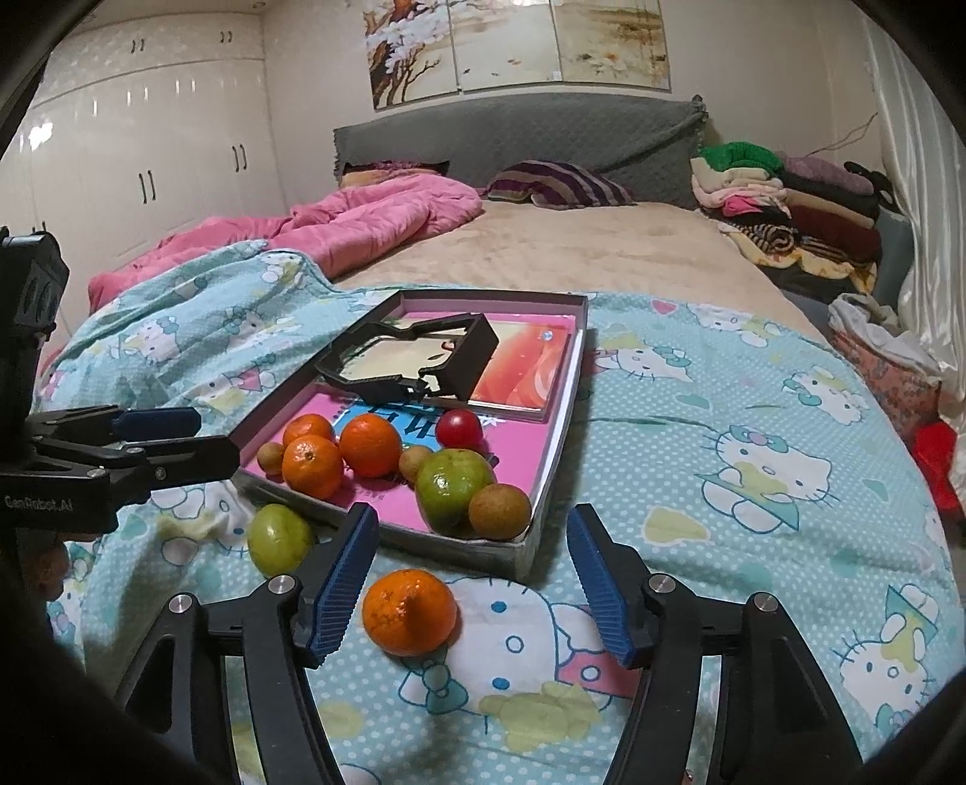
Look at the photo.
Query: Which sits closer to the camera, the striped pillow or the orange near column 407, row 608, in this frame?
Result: The orange.
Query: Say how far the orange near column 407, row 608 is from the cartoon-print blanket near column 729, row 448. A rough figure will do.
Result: Around 22 cm.
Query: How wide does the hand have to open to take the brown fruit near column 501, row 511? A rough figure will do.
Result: Around 3 cm.
